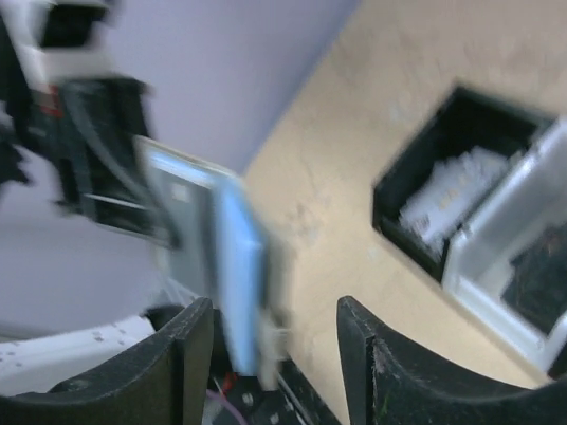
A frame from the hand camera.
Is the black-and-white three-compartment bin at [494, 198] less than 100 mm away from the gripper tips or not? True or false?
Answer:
False.
